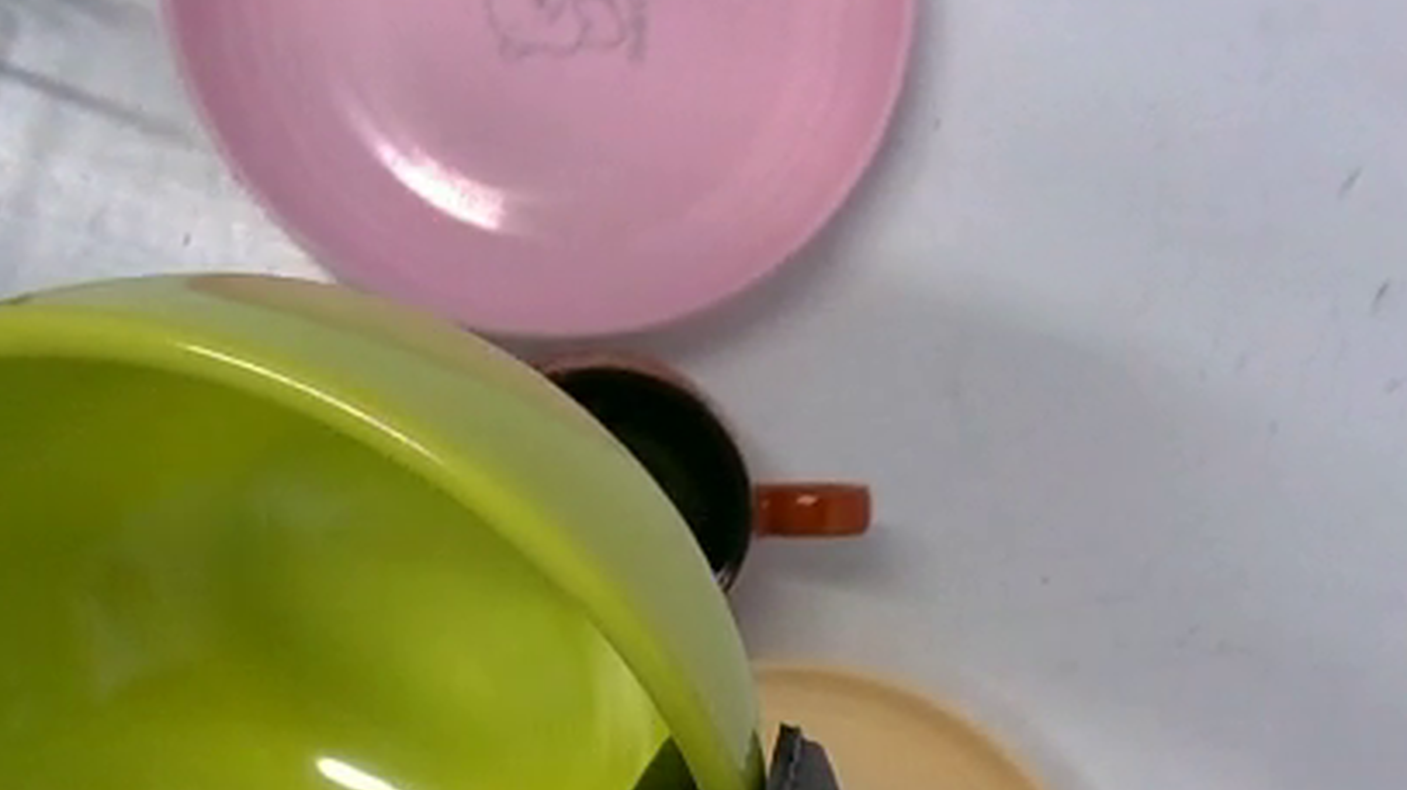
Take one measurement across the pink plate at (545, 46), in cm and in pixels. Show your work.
Real size ≈ 19.4 cm
Edge pixels: (181, 57), (906, 57)
Size in the image = 906 − 181 = 725 px
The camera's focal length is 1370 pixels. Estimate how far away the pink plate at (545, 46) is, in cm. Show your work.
Depth = focal length × real size ÷ size in the image = 1370 × 19.4 ÷ 725 = 36.7 cm
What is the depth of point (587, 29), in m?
0.387
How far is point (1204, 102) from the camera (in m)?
0.419
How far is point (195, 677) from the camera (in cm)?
17.8
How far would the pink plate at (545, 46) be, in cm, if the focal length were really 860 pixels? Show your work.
Depth = focal length × real size ÷ size in the image = 860 × 19.4 ÷ 725 = 23.0 cm
